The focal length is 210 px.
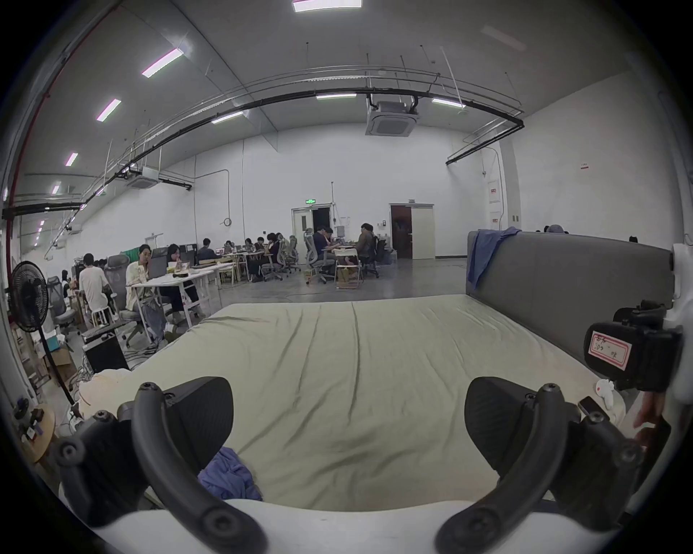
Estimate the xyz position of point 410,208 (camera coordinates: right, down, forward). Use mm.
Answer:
(2345, -2574, 7115)

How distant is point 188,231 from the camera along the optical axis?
717.4 centimetres

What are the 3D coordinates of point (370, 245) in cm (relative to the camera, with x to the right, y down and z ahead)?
(53.6, -71.3, 453.1)

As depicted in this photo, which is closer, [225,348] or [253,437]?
[253,437]

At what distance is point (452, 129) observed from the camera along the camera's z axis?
6.18 meters

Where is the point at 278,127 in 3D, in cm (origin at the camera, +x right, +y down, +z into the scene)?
(-260.9, -569.8, 618.4)

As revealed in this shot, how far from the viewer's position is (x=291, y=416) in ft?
1.64

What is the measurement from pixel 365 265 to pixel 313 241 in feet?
4.60

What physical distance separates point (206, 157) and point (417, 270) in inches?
374.56

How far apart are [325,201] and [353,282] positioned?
13.383ft

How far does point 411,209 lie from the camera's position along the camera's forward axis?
712.0 cm

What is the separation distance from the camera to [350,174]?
22.582 ft

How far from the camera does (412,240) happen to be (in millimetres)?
7360

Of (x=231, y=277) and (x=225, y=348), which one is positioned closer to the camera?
(x=225, y=348)

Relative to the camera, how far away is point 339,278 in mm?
4327

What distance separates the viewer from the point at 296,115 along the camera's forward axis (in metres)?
5.51

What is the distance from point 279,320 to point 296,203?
6.73 metres

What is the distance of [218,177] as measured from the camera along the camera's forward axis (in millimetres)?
6765

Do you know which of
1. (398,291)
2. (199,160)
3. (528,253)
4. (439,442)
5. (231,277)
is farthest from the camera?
(199,160)

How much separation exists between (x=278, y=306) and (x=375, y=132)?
14.235ft

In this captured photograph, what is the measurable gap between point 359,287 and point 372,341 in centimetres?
320.9

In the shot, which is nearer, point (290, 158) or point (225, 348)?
point (225, 348)

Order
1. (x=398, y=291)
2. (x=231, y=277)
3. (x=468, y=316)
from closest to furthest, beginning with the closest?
1. (x=468, y=316)
2. (x=398, y=291)
3. (x=231, y=277)
